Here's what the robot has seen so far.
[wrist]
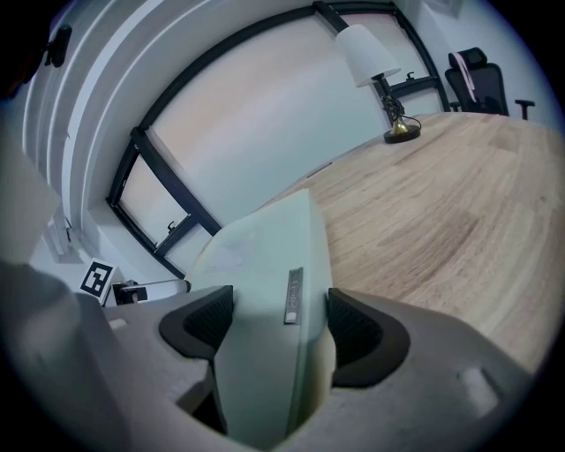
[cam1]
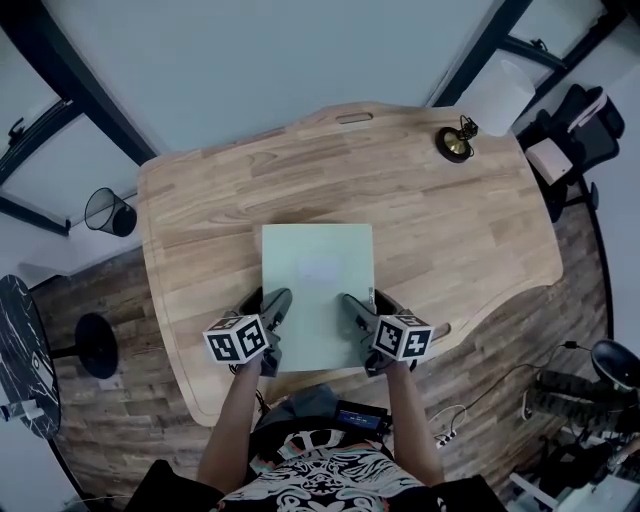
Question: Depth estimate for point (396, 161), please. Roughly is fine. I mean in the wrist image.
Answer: 0.24 m

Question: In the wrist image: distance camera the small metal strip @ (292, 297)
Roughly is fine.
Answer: 0.08 m

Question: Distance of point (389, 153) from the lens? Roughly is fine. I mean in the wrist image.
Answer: 0.28 m

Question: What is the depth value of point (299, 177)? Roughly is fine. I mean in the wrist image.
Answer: 0.89 m

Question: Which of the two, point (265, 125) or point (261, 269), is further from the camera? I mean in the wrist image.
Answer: point (265, 125)

